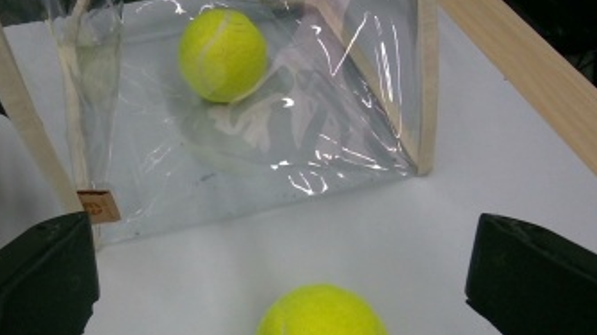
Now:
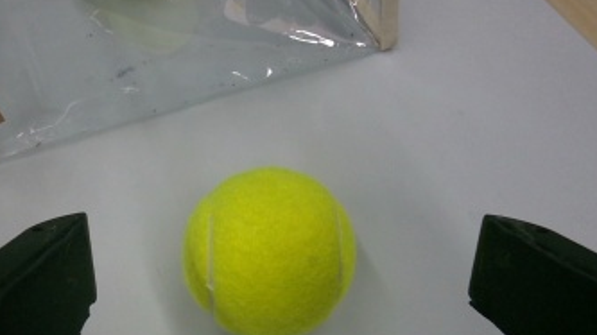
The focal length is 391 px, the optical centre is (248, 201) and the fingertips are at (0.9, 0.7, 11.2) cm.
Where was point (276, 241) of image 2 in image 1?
out of view
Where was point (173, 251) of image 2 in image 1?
out of view
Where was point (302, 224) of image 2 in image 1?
out of view
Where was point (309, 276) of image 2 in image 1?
out of view
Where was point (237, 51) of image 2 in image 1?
[298, 167]
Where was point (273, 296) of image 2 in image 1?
out of view
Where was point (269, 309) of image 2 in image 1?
out of view
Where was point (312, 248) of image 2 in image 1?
out of view
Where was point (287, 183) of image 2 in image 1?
[343, 305]
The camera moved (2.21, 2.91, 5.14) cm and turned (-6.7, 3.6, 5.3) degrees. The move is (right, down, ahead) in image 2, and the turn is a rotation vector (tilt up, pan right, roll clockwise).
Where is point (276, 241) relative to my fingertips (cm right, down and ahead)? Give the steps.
Match in image 1: out of view, so can't triangulate
Depth: about 12.4 cm
Right of the camera = (x - centre x) * depth / focal length = (276 - 248) * 12.4 / 391 = 0.9 cm
Down from the camera = (y - centre y) * depth / focal length = (241 - 201) * 12.4 / 391 = 1.3 cm
Offset = (right, down, depth) - fingertips = (0.9, 1.3, 12.4) - (0.9, 0.7, 11.2) = (0.0, 0.6, 1.2) cm
Would closing now pinch that exact spot? maybe
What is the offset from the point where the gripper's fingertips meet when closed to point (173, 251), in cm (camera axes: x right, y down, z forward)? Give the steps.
Match in image 1: out of view, so can't triangulate
Depth: about 18.7 cm
Right of the camera = (x - centre x) * depth / focal length = (173 - 248) * 18.7 / 391 = -3.6 cm
Down from the camera = (y - centre y) * depth / focal length = (251 - 201) * 18.7 / 391 = 2.4 cm
Offset = (right, down, depth) - fingertips = (-3.6, 2.4, 18.7) - (0.9, 0.7, 11.2) = (-4.5, 1.7, 7.5) cm
Would closing now pinch that exact spot? no
